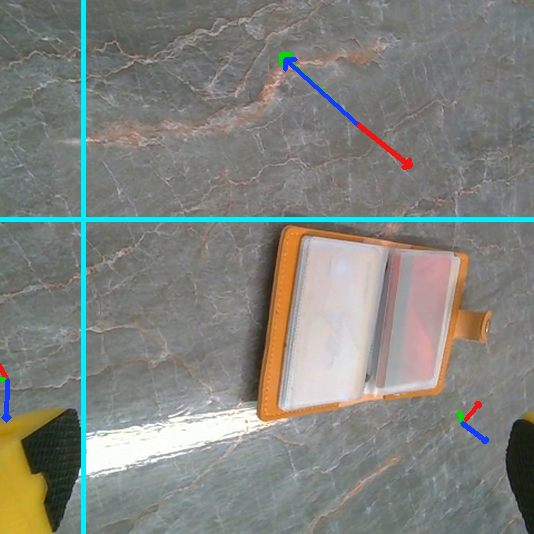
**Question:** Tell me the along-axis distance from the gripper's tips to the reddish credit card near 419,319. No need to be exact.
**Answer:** 18 cm.

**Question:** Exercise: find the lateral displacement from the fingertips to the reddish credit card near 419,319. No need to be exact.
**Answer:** Right: 8 cm.

